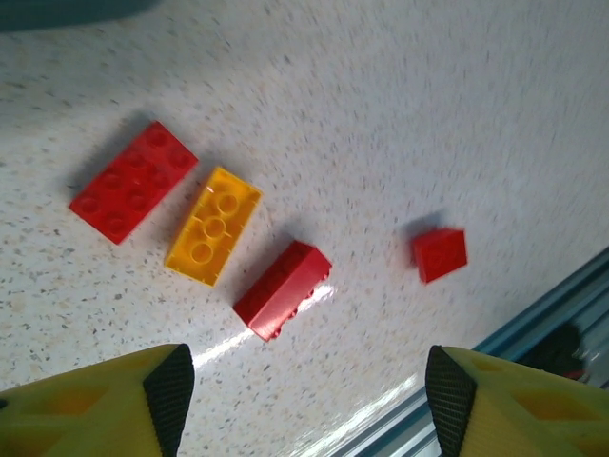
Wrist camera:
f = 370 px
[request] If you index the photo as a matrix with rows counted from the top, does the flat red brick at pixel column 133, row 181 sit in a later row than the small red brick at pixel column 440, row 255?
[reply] no
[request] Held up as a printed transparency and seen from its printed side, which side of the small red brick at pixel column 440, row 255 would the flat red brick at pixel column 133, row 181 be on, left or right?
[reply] left
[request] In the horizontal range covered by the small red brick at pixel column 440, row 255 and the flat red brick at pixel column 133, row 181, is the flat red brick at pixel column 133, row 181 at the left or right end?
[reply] left
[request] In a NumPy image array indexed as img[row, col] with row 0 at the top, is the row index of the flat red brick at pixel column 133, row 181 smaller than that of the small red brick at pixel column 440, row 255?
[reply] yes
